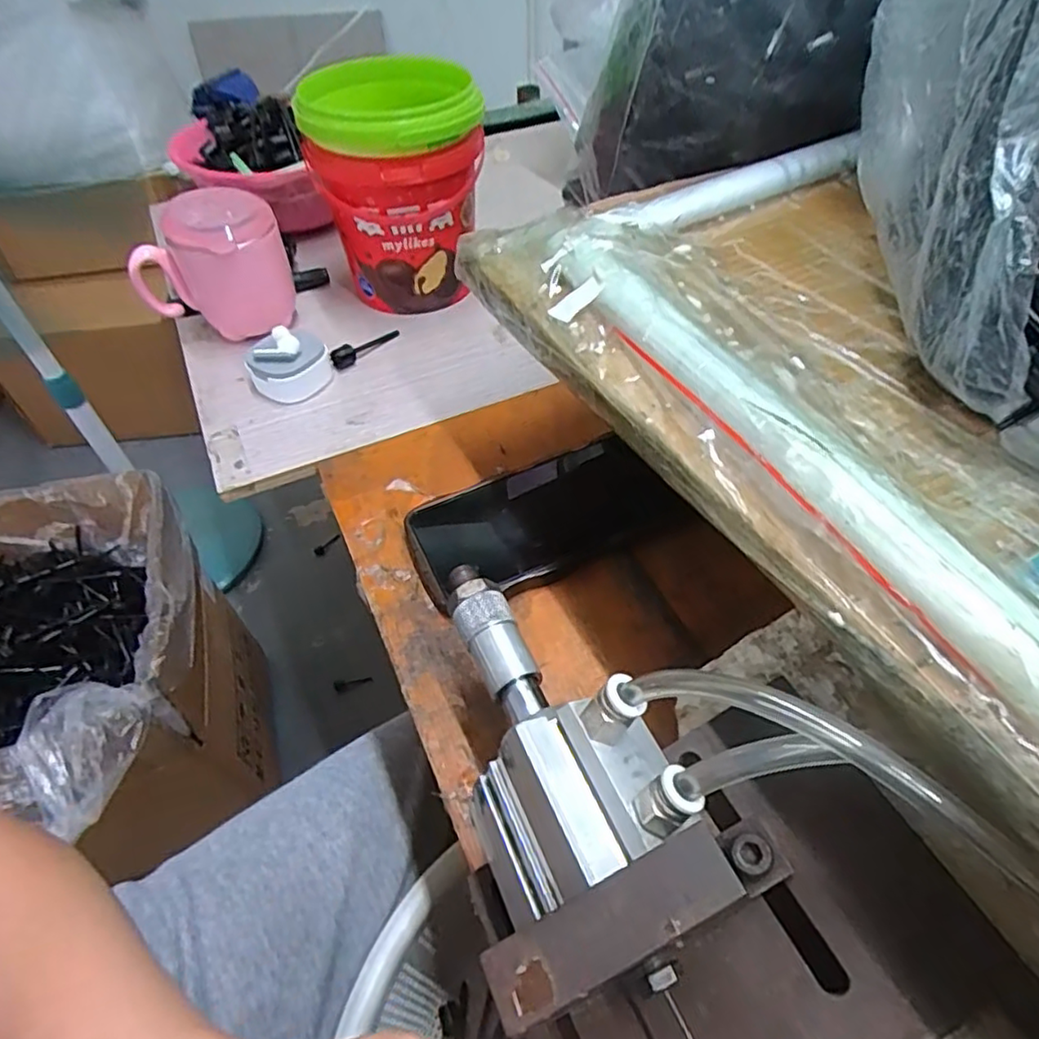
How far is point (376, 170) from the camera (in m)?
0.458
